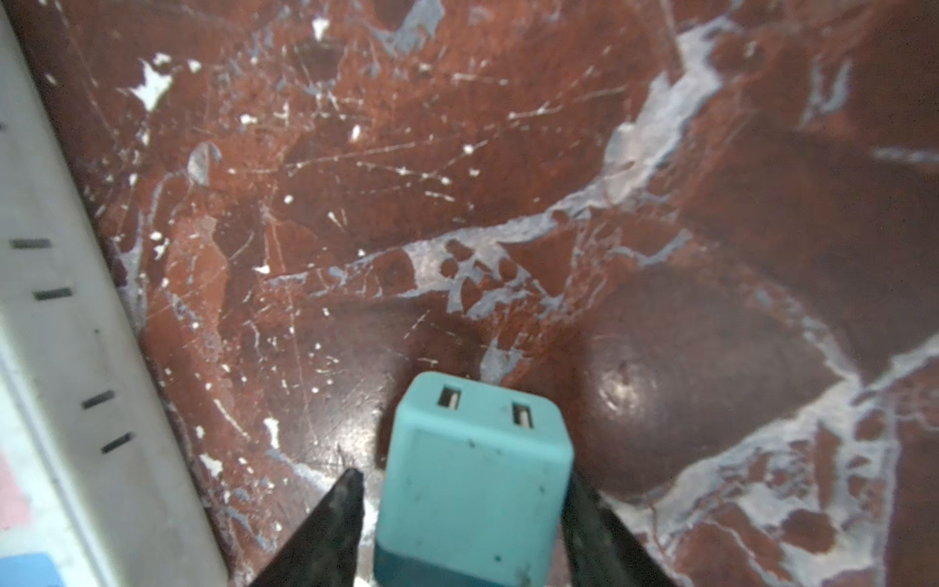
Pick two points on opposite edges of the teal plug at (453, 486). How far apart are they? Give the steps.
Physical size: about 3.9 cm
Opposite edges: (384, 474), (564, 507)
Size in the image = sqrt((564 - 384)^2 + (507 - 474)^2) = 183 px
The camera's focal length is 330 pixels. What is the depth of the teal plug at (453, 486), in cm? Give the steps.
Depth = focal length * physical size / size in the image = 330 * 3.9 / 183 = 7.0 cm
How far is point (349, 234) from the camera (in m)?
0.092
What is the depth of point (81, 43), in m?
0.092
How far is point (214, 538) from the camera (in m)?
0.117
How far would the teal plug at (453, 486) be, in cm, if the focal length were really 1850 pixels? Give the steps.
Depth = focal length * physical size / size in the image = 1850 * 3.9 / 183 = 39.4 cm
